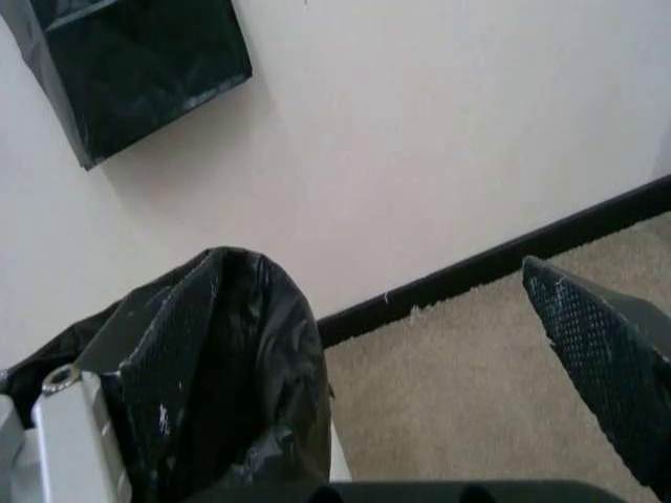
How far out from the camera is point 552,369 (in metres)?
0.49

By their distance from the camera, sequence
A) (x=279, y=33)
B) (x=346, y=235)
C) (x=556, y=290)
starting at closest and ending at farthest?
(x=556, y=290)
(x=279, y=33)
(x=346, y=235)

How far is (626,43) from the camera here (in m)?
0.49

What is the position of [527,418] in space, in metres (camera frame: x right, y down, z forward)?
(0.272, 0.171, 0.458)

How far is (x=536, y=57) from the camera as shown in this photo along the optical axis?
0.49 metres

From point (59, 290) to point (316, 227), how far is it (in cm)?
48.8

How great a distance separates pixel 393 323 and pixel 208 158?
0.40 metres

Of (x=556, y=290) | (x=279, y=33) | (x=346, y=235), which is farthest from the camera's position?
(x=346, y=235)

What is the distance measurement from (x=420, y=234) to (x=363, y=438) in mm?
276

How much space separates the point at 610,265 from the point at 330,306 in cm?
48.7

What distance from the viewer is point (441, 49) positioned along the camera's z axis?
1.589ft

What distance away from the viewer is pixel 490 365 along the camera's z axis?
0.53 meters

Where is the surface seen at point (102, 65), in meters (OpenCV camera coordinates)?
(-0.282, -0.174, 0.420)

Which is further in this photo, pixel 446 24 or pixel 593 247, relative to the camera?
pixel 593 247

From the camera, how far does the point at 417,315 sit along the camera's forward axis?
0.65 m

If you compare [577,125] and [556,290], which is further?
[577,125]

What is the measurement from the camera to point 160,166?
1.784ft

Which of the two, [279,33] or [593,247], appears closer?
[279,33]

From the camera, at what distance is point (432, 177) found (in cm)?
56.0

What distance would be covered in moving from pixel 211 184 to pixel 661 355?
1.846ft

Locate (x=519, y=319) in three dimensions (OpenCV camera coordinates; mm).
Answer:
(320, 85, 564)

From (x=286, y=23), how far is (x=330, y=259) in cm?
29.5

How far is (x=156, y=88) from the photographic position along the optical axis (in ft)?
1.45
